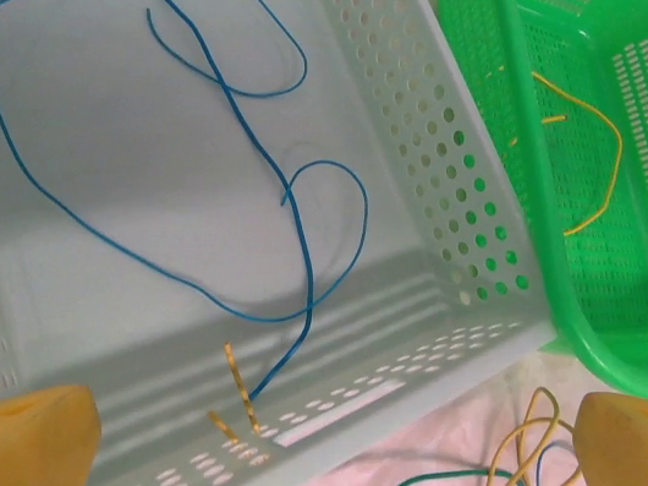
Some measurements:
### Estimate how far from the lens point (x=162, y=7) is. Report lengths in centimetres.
29.3

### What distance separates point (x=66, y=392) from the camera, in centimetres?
8.7

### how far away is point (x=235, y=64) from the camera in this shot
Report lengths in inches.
11.9

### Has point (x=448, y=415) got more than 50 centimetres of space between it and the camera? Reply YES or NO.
NO

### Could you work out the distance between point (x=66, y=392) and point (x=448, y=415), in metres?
0.257

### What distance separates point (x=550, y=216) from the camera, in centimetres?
23.9

